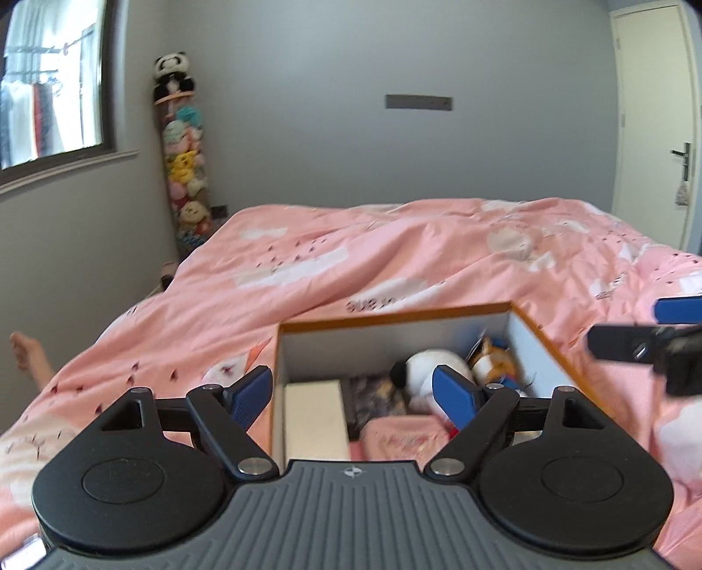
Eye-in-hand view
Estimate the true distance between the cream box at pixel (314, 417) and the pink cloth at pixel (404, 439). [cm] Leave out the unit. 9.3
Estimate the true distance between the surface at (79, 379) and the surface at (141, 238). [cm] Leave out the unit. 154.8
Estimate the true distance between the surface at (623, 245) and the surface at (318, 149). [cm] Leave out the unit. 173.0
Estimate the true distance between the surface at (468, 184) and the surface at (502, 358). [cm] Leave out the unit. 189.2
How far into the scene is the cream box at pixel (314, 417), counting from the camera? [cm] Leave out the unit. 30.8
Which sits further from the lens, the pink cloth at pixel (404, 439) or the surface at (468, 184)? surface at (468, 184)
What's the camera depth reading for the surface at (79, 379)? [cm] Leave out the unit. 32.3
